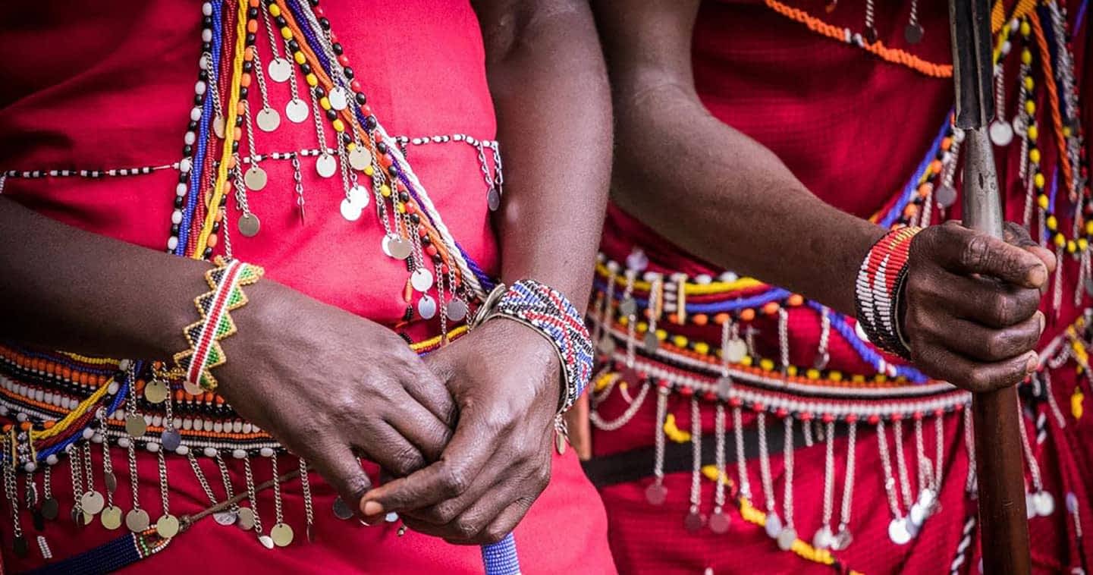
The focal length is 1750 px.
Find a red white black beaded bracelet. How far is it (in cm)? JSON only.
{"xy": [550, 326], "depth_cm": 87.8}
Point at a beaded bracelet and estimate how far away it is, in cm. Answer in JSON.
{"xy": [215, 322], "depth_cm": 80.3}
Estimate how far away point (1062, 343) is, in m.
1.15
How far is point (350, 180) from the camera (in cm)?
89.6
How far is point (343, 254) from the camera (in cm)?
88.0
